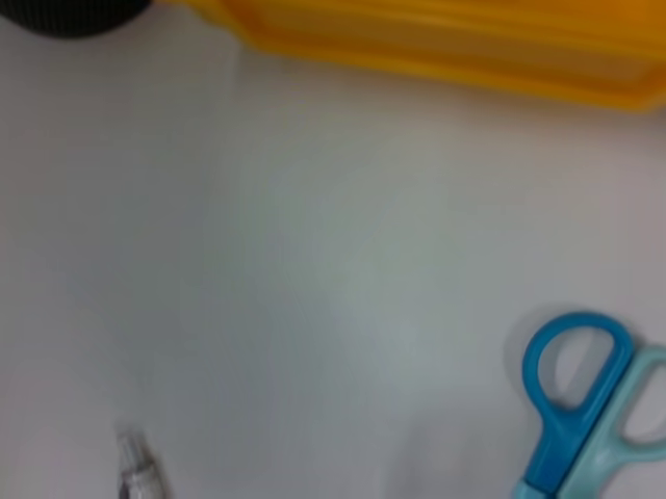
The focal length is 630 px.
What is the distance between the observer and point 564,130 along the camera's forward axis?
0.191 metres

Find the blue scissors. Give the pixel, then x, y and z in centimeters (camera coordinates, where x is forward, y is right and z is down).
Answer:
(567, 385), at (18.9, 6.8, 4.0)

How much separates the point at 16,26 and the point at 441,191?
0.511ft

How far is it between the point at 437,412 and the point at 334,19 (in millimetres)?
118

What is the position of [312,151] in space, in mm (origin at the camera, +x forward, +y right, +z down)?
(202, -9, -32)

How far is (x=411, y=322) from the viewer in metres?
0.196

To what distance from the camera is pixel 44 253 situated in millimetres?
213

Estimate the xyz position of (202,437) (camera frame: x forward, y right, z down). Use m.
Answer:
(0.204, -0.044, 0.060)

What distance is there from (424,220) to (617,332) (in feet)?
0.211

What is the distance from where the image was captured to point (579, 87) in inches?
6.95

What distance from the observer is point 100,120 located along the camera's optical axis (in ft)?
0.696

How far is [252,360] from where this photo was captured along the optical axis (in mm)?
202

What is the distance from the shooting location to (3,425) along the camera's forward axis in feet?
0.700

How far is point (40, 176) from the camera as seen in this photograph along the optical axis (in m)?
0.214

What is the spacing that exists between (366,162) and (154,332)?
88 millimetres
